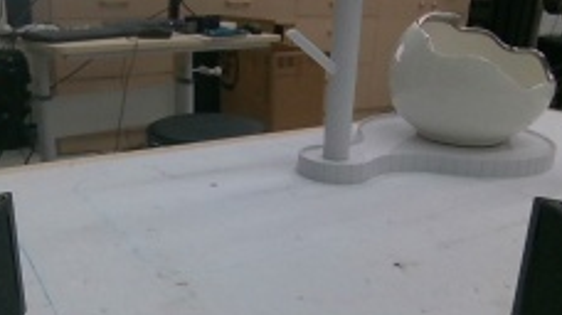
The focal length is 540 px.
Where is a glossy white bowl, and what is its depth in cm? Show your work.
Location: (474, 84)
Opposite edges: (396, 55), (534, 119)
Span in the image = sqrt((534 - 396)^2 + (119 - 55)^2) = 152 px
True span ≈ 12.2 cm
Distance from the camera = focal length * true span / span in the image = 540 * 12.2 / 152 = 43.3 cm
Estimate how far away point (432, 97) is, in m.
0.438
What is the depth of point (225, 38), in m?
1.617
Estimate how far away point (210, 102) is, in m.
2.422
